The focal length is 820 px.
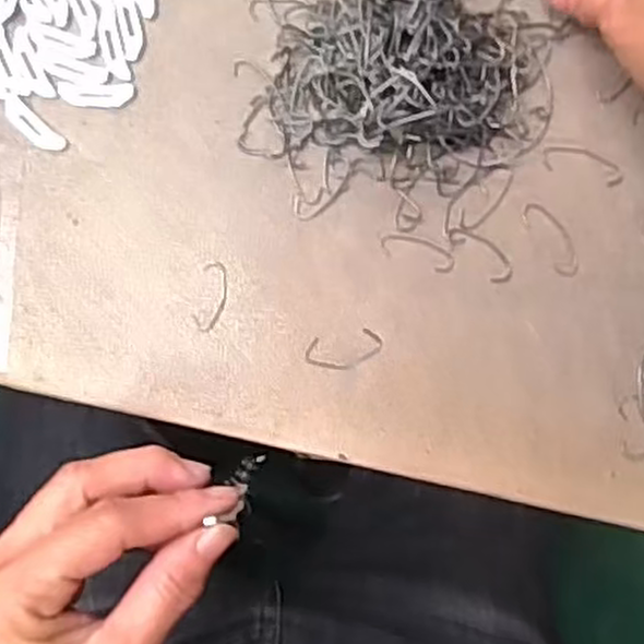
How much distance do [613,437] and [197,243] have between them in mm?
219

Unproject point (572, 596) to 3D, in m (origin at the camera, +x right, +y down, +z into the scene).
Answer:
(0.346, 0.380, 1.134)

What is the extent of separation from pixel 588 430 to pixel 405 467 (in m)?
0.089

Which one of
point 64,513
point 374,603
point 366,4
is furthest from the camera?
point 374,603

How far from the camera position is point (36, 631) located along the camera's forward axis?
9.78 inches

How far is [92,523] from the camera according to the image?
257 millimetres

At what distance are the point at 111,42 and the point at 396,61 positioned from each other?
0.138 m

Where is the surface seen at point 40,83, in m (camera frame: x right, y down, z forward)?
(-0.135, -0.115, 0.399)

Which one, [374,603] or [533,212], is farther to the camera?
[374,603]

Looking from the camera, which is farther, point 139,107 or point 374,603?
point 374,603

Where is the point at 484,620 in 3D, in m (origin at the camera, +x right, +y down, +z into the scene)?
(0.090, 0.166, 0.454)

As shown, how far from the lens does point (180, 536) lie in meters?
0.269

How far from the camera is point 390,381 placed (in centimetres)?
39.1

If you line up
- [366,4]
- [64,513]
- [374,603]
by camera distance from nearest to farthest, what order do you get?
1. [64,513]
2. [366,4]
3. [374,603]

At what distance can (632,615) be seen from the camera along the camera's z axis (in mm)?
1109

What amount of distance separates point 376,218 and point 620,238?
0.117 m

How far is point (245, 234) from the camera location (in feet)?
1.300

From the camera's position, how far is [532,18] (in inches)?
15.92

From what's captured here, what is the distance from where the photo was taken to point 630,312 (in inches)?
15.61

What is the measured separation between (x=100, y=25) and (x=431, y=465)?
264 millimetres

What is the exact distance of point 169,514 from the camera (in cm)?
26.7

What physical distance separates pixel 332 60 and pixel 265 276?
10.5 centimetres
